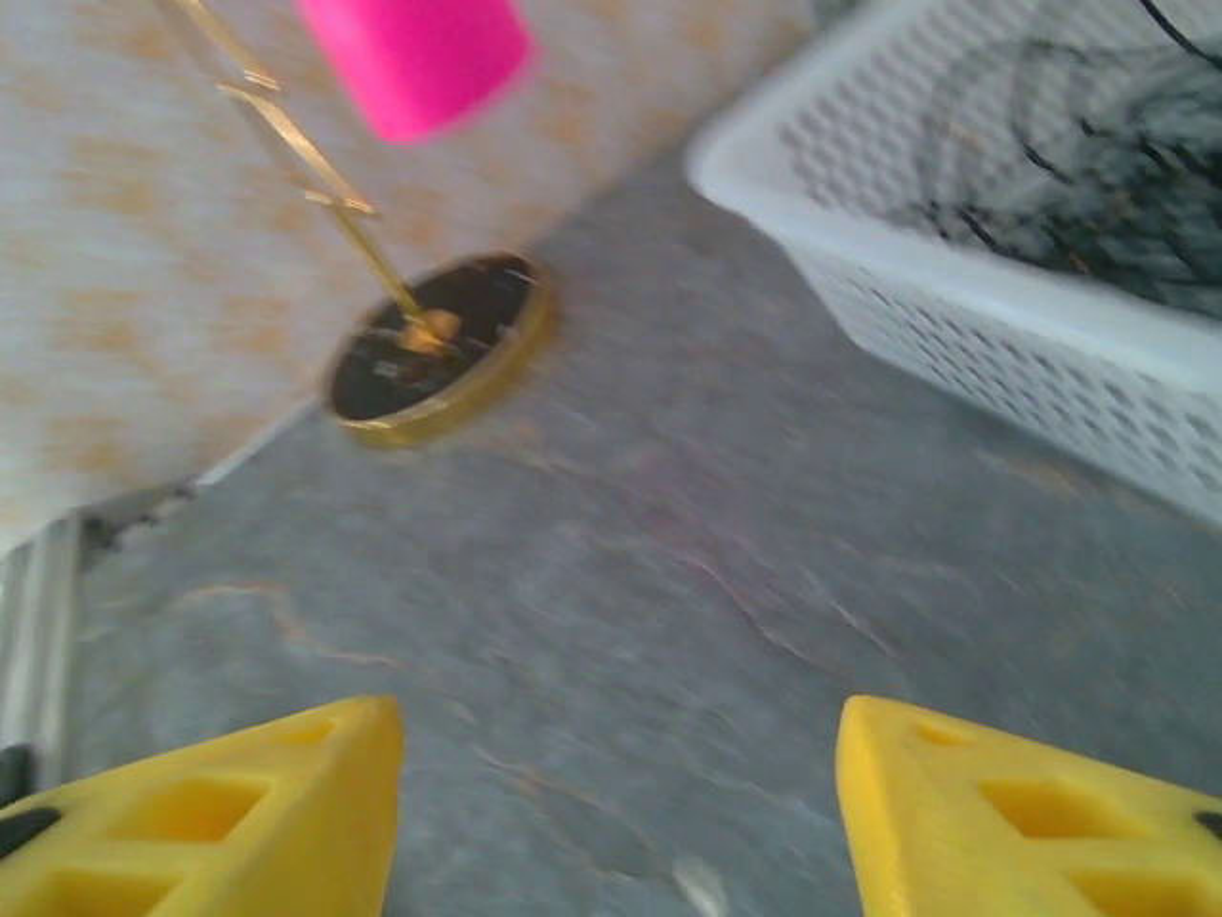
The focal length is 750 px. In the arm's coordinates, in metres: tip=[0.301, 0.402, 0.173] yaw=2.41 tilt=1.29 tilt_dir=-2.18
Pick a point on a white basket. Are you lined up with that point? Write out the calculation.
White basket: pixel (993, 287)
Where the gripper would land if lowered straight down: below the picture
Error right in the picture ~ 0.080 m
Error up in the picture ~ 0.112 m
Picture right, in the arm's axes = (cos(yaw), sin(yaw)) = (cos(2.41), sin(2.41)) = (-0.744, 0.668)
Picture up, in the arm's axes = (-sin(yaw), cos(yaw)) = (-0.668, -0.744)
Move = error right * picture right + error up * picture up = 0.080 * (-0.744, 0.668) + 0.112 * (-0.668, -0.744) = (-0.134, -0.030) m
New position = tip + move = (0.301, 0.402) + (-0.134, -0.030) = (0.167, 0.372) m
Length of the move = sqrt((-0.134)**2 + (-0.030)**2) = 0.137 m
Lined up (within 0.02 m)? 0.137 >= 0.02, so no
